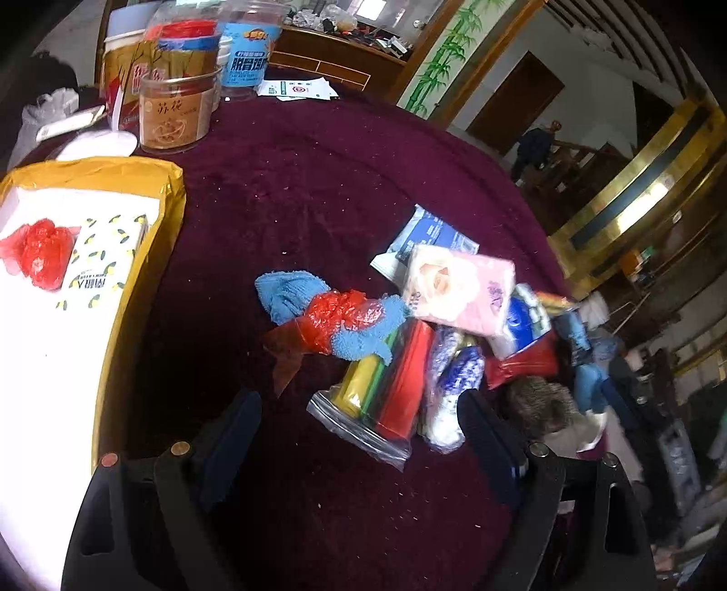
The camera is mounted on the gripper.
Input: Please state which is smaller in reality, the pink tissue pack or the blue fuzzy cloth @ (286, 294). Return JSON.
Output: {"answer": "blue fuzzy cloth"}
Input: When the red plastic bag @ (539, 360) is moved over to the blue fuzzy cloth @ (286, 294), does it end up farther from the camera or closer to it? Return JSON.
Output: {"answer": "closer"}
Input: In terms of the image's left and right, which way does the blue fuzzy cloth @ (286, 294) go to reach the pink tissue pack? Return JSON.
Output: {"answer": "right"}
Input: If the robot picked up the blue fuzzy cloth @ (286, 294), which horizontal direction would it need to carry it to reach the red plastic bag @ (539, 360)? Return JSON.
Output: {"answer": "right"}
